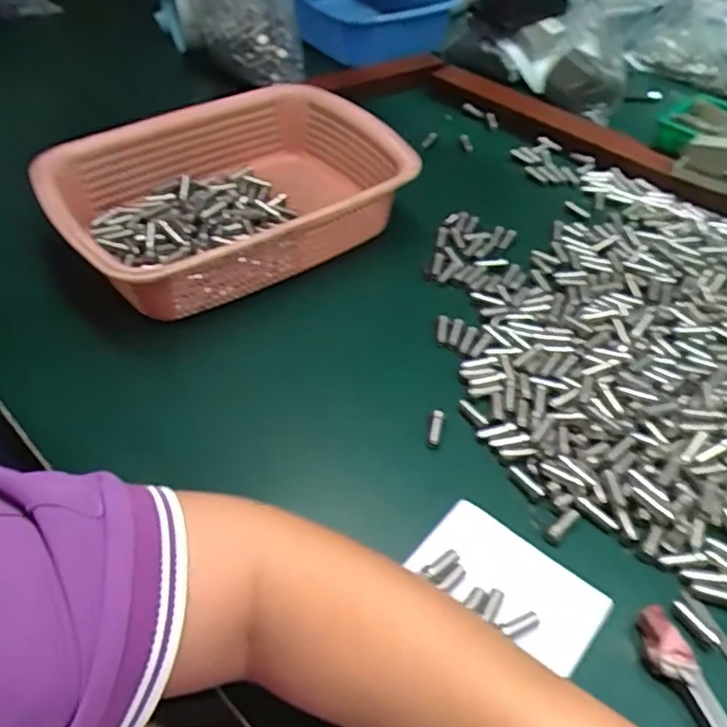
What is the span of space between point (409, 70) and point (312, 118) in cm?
25.9

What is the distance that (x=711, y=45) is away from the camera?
3.100ft

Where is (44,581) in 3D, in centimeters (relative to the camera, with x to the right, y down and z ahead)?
(-10.5, 7.1, 21.2)

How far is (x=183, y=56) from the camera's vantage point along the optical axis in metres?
0.940

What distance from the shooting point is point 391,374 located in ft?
1.834

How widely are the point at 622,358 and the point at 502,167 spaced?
324 millimetres

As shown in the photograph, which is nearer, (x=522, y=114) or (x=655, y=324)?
(x=655, y=324)

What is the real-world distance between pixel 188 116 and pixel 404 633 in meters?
0.561

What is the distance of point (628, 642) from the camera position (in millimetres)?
360

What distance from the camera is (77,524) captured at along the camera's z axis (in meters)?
0.228

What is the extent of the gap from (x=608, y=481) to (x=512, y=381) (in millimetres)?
104

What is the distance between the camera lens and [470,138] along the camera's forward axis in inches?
29.55

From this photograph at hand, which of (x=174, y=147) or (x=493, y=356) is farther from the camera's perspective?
(x=174, y=147)

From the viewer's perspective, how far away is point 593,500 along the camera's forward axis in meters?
0.416

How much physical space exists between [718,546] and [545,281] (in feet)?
0.863

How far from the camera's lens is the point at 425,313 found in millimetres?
568

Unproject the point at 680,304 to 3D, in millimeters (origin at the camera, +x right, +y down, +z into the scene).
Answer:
(272, -51, 554)

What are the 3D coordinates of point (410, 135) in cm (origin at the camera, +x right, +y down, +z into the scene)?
(5.6, -27.1, 76.9)

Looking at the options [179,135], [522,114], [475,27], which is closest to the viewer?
[179,135]

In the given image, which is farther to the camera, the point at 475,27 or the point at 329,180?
the point at 475,27

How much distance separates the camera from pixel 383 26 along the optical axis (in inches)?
34.18

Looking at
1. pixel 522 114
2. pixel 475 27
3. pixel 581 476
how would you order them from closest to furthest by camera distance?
pixel 581 476, pixel 522 114, pixel 475 27

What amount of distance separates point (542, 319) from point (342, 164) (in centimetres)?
27.5
